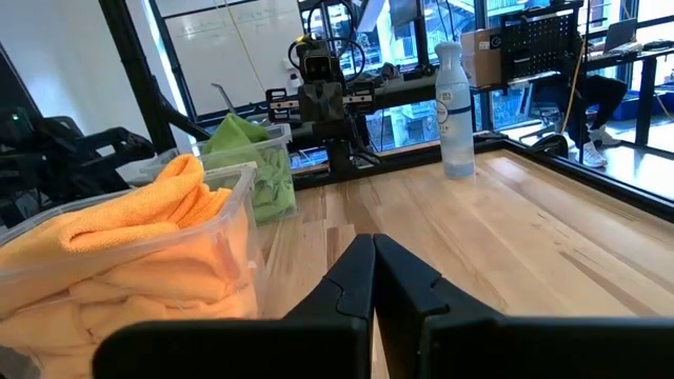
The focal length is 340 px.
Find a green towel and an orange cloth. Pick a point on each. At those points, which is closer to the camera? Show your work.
Green towel: at (235, 137), depth ~ 57.1 cm
Orange cloth: at (108, 291), depth ~ 27.5 cm
Comparison: 27.5 < 57.1
Closer: orange cloth
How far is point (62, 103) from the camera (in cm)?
307.9
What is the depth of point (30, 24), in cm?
285.0
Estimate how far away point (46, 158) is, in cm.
72.6
